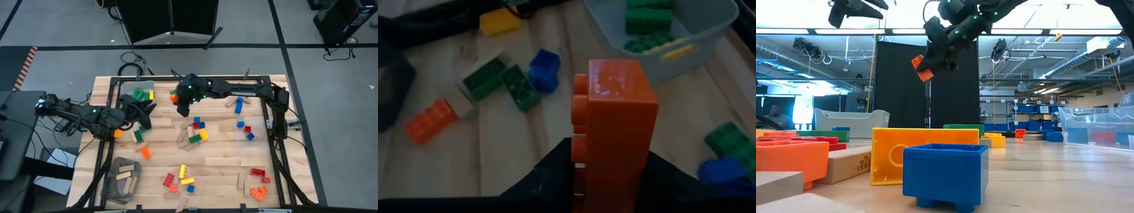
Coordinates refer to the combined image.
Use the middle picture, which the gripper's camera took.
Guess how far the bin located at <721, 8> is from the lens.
263 millimetres
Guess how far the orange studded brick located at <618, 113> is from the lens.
66 millimetres
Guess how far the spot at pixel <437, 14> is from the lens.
450 millimetres
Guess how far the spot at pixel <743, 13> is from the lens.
323 millimetres
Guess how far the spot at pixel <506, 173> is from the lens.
295 millimetres
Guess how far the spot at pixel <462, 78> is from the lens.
353 millimetres
